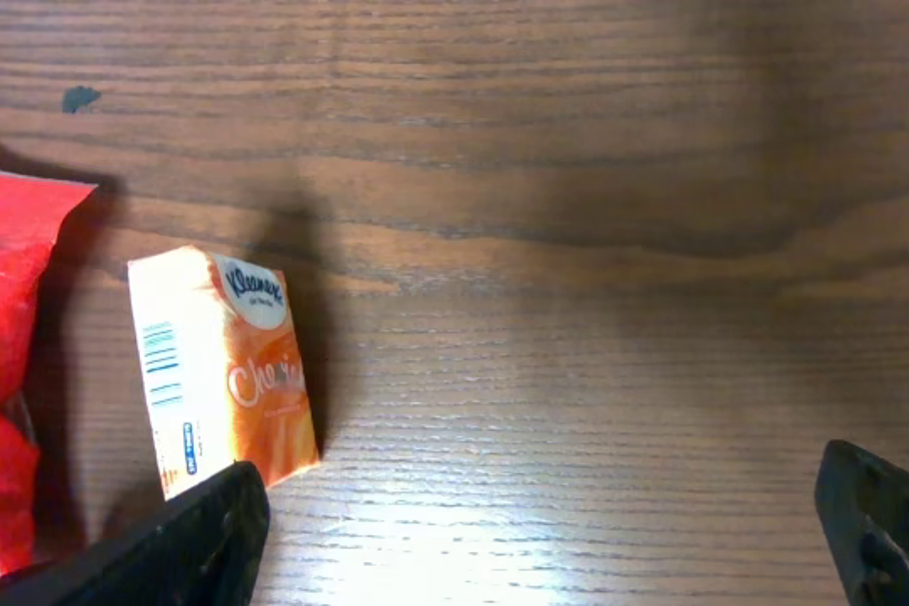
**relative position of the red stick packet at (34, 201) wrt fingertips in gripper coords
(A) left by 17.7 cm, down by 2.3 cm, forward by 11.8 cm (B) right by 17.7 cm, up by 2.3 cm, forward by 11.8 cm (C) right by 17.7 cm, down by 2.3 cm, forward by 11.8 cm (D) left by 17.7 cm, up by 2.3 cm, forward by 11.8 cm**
(D) left by 17.7 cm, up by 2.3 cm, forward by 11.8 cm

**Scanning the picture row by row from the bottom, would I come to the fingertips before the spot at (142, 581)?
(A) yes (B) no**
(B) no

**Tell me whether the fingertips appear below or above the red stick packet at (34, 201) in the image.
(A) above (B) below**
(B) below

